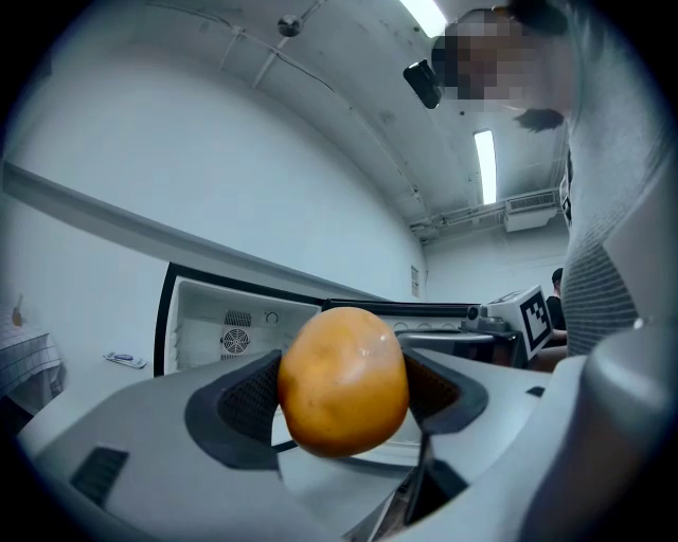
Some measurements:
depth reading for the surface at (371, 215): 1.89 m.
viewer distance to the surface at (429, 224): 2.68 m.
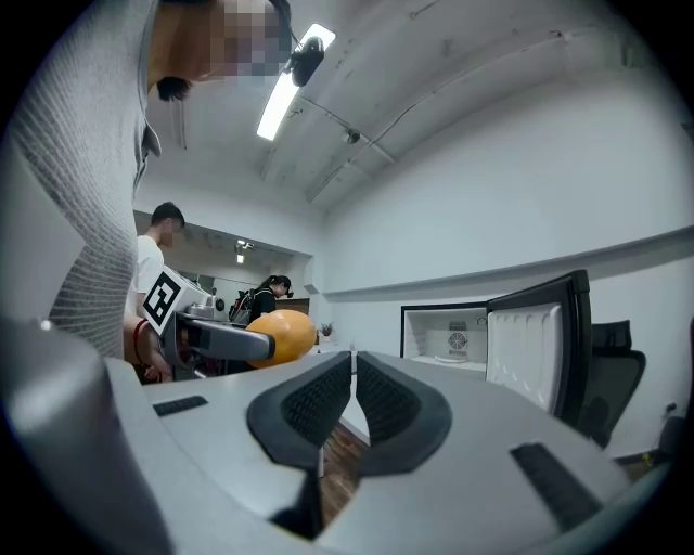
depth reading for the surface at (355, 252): 2.11 m.
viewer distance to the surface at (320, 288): 2.64 m.
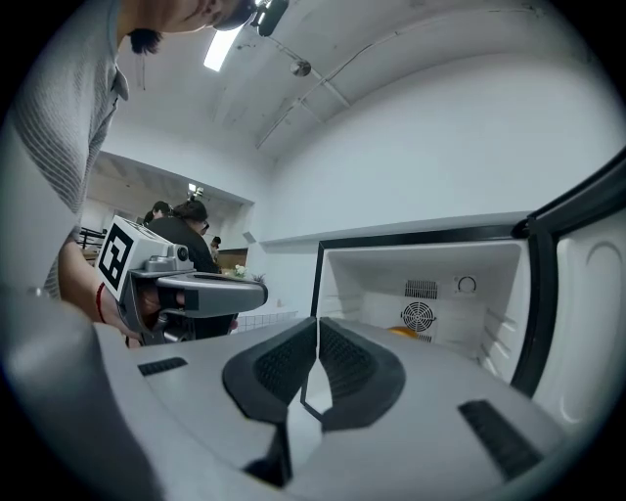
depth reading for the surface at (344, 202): 1.12 m.
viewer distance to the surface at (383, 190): 0.89 m.
